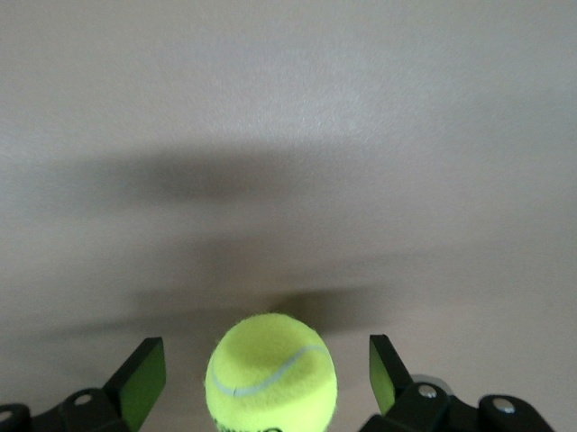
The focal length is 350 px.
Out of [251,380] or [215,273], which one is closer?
[251,380]

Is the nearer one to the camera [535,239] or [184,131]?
[184,131]

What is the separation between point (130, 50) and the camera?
0.579 feet

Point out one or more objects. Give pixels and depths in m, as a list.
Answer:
- ball (272, 373): 0.158 m

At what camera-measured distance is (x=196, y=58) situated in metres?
0.179

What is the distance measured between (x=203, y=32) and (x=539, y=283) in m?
0.246

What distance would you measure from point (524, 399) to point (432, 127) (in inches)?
7.60

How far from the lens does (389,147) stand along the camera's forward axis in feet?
0.638

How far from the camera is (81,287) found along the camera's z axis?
0.197 m

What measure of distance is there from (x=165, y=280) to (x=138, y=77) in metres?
0.111

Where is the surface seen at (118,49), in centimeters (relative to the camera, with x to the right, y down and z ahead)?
(-8.8, -8.5, 17.6)

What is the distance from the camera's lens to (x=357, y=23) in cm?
18.1

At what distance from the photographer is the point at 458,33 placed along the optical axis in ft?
0.609

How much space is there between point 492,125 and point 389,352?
14.4cm

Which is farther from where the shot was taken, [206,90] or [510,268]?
[510,268]

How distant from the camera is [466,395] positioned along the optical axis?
8.99 inches

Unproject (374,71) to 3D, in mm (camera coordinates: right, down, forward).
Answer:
(45, -78, 186)

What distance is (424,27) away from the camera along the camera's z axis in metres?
0.184
